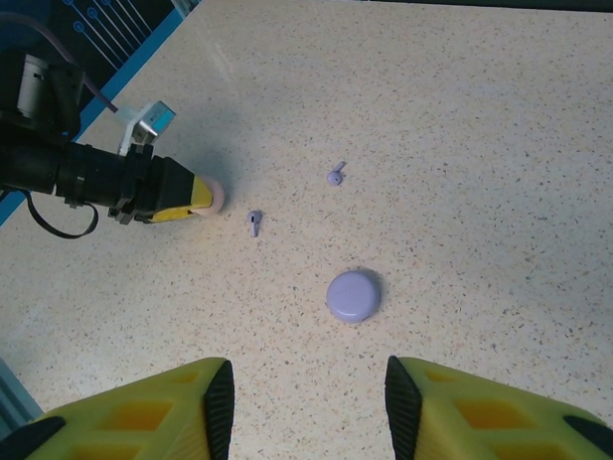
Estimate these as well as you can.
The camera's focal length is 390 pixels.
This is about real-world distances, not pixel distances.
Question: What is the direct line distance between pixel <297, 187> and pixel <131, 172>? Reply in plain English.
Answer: Somewhere around 18.3 centimetres.

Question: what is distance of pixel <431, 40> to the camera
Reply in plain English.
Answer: The depth is 51.4 centimetres.

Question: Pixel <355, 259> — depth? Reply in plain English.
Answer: Its depth is about 39.6 centimetres.

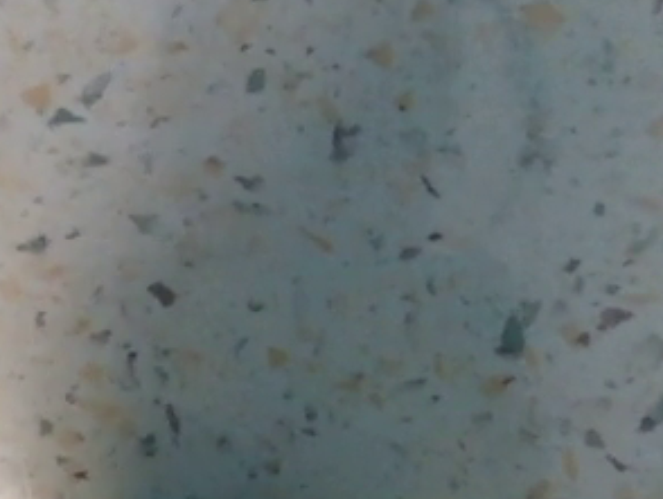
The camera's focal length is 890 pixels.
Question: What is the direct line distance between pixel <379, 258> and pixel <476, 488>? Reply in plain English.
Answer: Somewhere around 2.6 centimetres.

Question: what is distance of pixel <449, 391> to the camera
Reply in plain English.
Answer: The depth is 9.1 centimetres.

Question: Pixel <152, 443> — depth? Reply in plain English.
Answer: Its depth is about 9.1 centimetres.

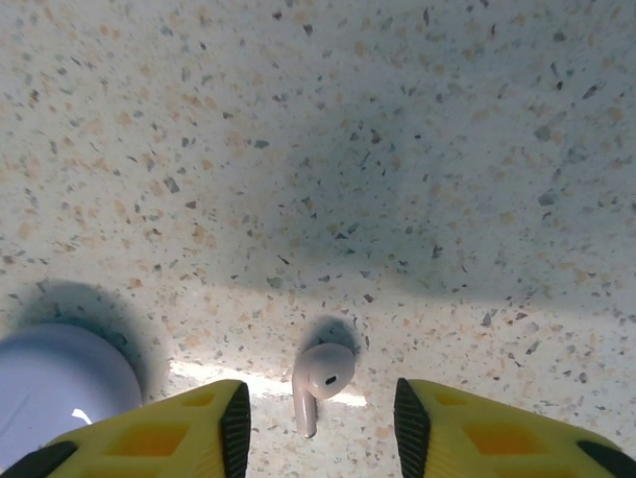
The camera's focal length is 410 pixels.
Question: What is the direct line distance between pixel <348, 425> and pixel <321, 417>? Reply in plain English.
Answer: Somewhere around 0.9 centimetres.

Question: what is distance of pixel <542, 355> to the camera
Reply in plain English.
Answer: The depth is 11.8 centimetres.

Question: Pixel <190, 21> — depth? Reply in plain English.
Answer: Its depth is about 10.6 centimetres.

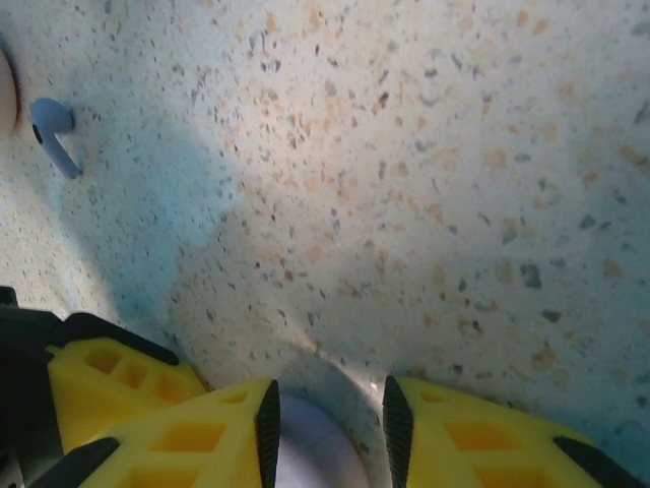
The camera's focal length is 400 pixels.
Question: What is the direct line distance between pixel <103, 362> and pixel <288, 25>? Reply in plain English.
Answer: Somewhere around 11.3 centimetres.

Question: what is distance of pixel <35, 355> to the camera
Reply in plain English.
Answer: The depth is 11.2 centimetres.

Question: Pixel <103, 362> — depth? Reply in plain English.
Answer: Its depth is about 12.6 centimetres.

